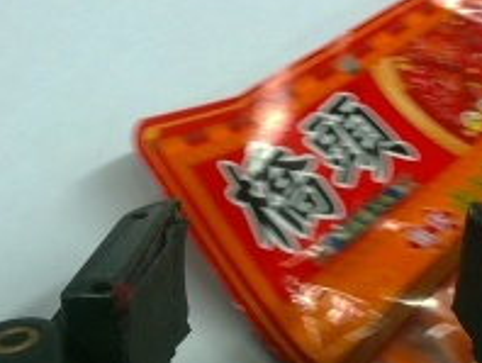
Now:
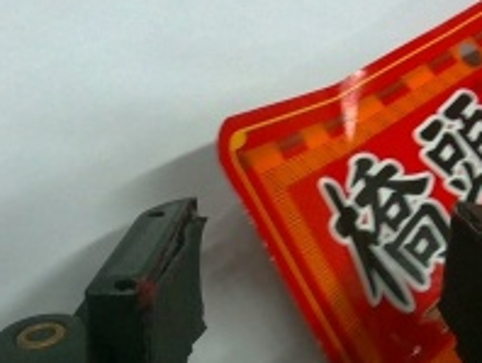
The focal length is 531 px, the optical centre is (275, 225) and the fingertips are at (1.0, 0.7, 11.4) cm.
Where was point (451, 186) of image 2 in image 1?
[329, 163]
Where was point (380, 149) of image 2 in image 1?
[272, 139]
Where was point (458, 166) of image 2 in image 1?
[335, 148]
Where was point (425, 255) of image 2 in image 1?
[307, 212]
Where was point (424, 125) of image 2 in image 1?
[308, 120]
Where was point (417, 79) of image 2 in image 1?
[303, 86]
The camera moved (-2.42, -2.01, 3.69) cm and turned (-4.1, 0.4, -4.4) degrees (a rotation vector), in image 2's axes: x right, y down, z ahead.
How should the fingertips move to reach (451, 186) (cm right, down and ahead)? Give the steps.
Same point in image 1: (329, 163)
Lens distortion: small
With the camera's turn undone = (329, 163) rotated by (4.1, -0.4, 4.4) degrees = (332, 128)
Disparity in x = 332 - 451 = -119 px
Pixels from centre = 332 - 275 = 57 px
Depth = (focal length · move right - pixels from centre · move ahead) / disparity = (531 · (-2.42) - 57 · 3.69) / (-119) = (-1285.02 - 210.33) / (-119) = -1495.35 / (-119) = 12.6 cm
Right of the camera = (x - centre x) · depth / focal length = (451 - 275) · 12.6 / 531 = 4.2 cm
Down from the camera = (y - centre y) · depth / focal length = (186 - 225) · 12.6 / 531 = -0.9 cm
From the fingertips = (right, down, depth) - fingertips = (4.2, -0.9, 12.6) - (1.0, 0.7, 11.4) = (3.2, -1.6, 1.2) cm
Between the fingers? no
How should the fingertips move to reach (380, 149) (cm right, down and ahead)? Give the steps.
Same point in image 1: (272, 139)
Lens distortion: small
With the camera's turn undone = (272, 139) rotated by (4.1, -0.4, 4.4) degrees = (276, 99)
Disparity in x = 276 - 380 = -104 px
Pixels from centre = 276 - 275 = 1 px
Depth = (focal length · move right - pixels from centre · move ahead) / disparity = (531 · (-2.42) - 1 · 3.69) / (-104) = (-1285.02 - 3.69) / (-104) = -1288.71 / (-104) = 12.4 cm
Right of the camera = (x - centre x) · depth / focal length = (380 - 275) · 12.4 / 531 = 2.5 cm
Down from the camera = (y - centre y) · depth / focal length = (149 - 225) · 12.4 / 531 = -1.8 cm
From the fingertips = (right, down, depth) - fingertips = (2.5, -1.8, 12.4) - (1.0, 0.7, 11.4) = (1.5, -2.5, 1.0) cm
Between the fingers? no
